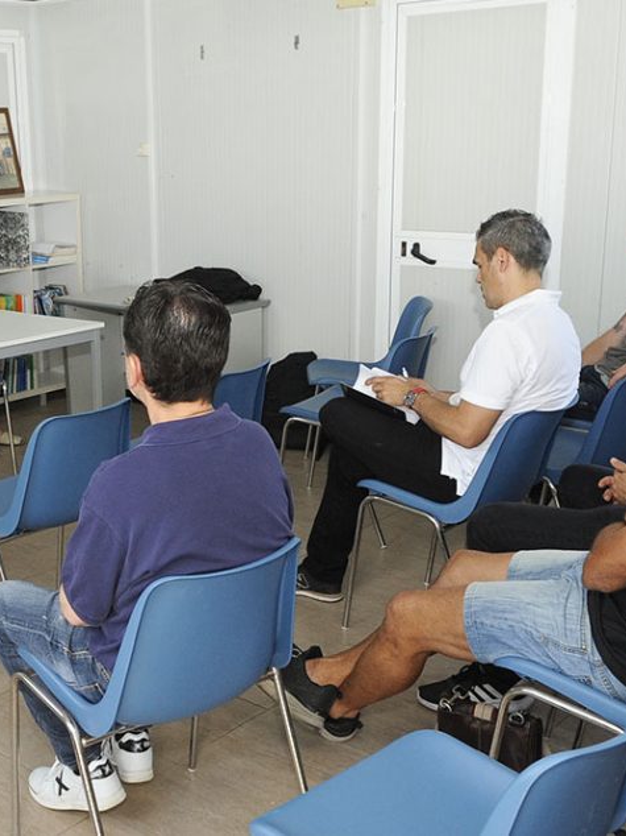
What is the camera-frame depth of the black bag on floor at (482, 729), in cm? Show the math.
Edge pixels: (442, 705), (543, 756)
Physical span parallel to the image plane ≈ 27.5 cm
Span in pixels = √((543 - 442)² + (756 - 705)²) = 113 px
Focal length ≈ 1110 px
Distance = focal length × physical span / span in pixels = 1110 × 27.5 / 113 = 270.1 cm
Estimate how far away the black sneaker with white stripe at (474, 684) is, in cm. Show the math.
Edge pixels: (417, 701), (531, 700)
Physical span parallel to the image plane ≈ 30.4 cm
Span in pixels = √((531 - 417)² + (701 - 700)²) = 114 px
Distance = focal length × physical span / span in pixels = 1110 × 30.4 / 114 = 296.0 cm
